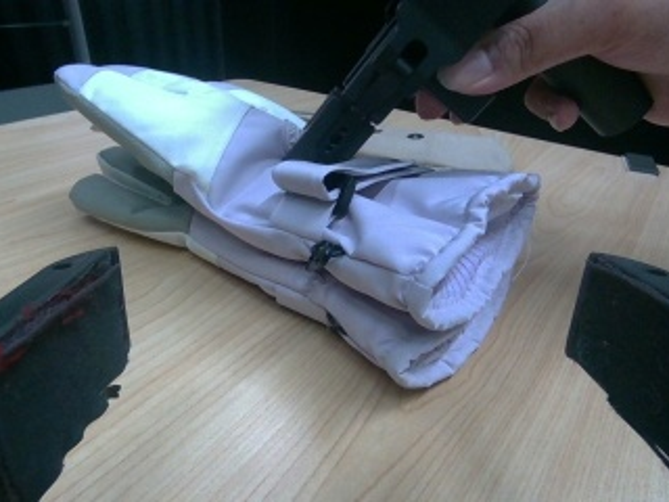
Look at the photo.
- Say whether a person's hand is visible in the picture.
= Yes, at the upper right.
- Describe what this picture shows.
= A hand holds a black tool against a stack of pale lavender and grey padded gloves on a wooden table, with two dark gripper fingers at the left and right edges.
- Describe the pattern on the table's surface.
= The table has a light brown wood-grain pattern.
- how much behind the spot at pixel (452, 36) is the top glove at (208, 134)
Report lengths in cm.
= 4.8
